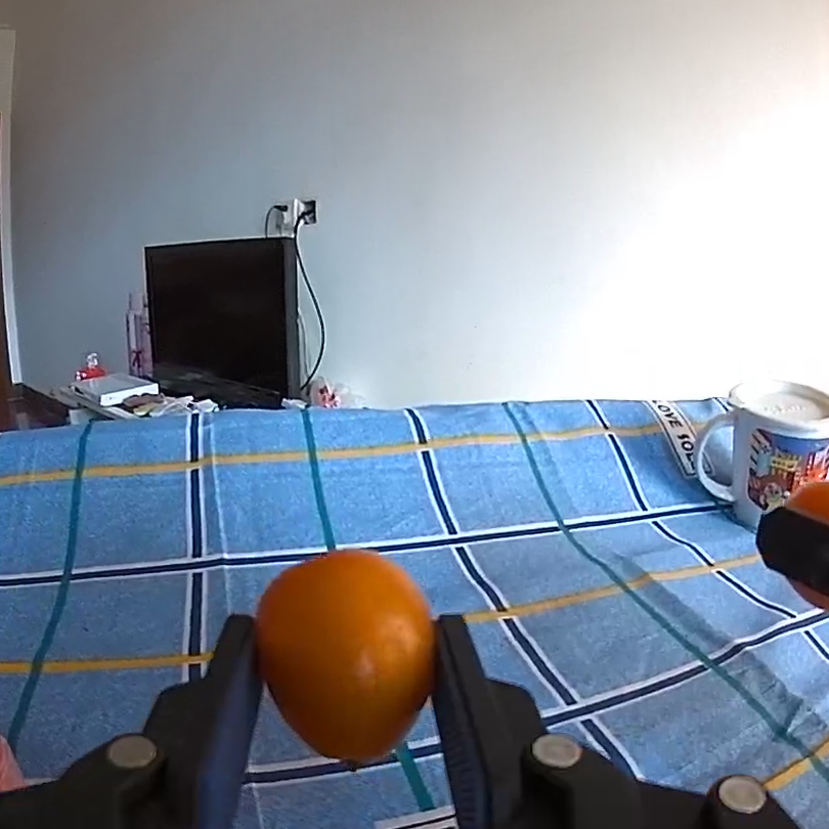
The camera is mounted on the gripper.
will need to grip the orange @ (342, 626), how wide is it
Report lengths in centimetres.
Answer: 3.1 cm.
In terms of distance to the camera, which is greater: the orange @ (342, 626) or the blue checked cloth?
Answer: The blue checked cloth.
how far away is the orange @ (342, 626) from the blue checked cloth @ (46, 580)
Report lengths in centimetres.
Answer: 28.2 cm.
